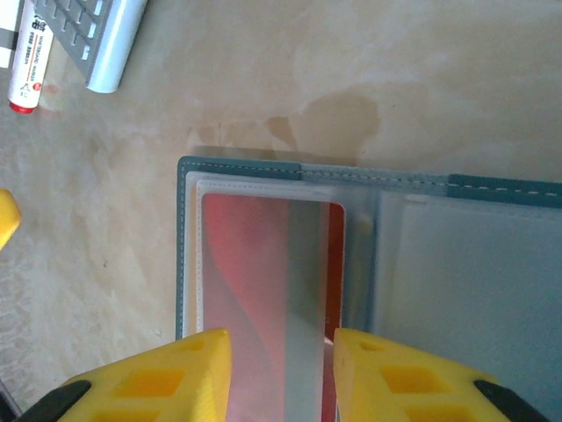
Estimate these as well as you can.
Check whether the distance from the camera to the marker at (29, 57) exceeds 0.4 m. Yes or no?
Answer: No
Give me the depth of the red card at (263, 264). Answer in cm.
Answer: About 11.6 cm
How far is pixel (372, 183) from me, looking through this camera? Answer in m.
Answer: About 0.096 m
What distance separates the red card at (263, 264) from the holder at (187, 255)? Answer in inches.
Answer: About 1.7 in
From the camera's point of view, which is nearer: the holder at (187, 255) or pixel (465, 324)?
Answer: Pixel (465, 324)
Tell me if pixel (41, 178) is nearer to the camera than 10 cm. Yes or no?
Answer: No
